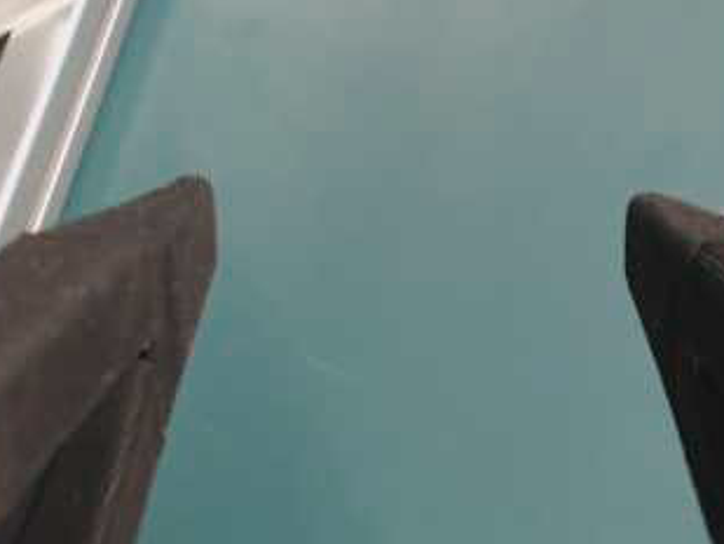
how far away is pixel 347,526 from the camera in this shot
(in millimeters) 258 mm
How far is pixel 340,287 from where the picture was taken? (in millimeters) 279 mm
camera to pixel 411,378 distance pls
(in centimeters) 27.1 cm
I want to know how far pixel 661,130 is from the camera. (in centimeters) 29.6 cm
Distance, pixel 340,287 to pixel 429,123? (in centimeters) 4.1 cm
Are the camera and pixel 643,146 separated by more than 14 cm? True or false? true
